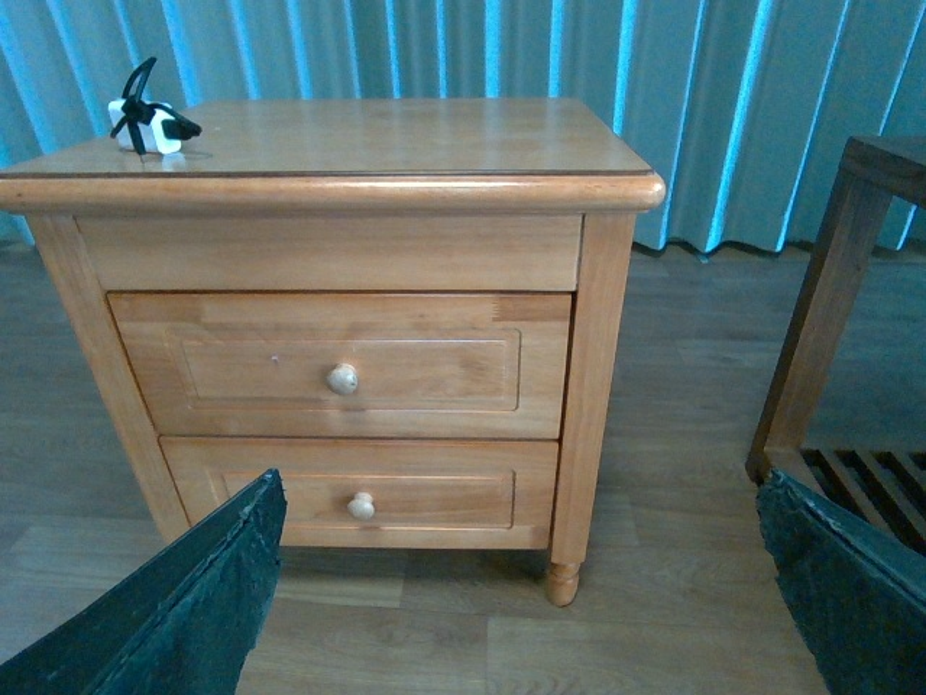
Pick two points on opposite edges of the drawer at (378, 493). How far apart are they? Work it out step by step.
Actual size ≈ 36.9 cm
Edge pixels: (179, 491), (551, 495)
Size in the image = √((551 - 179)² + (495 - 491)²) = 372 px
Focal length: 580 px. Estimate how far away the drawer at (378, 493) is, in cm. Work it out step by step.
Depth = focal length × actual size / size in the image = 580 × 36.9 / 372 = 57.5 cm
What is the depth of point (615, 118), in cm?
139.6
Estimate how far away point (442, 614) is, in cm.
65.8
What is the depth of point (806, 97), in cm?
133.1
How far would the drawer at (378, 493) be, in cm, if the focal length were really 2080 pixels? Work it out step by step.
Depth = focal length × actual size / size in the image = 2080 × 36.9 / 372 = 206.3 cm
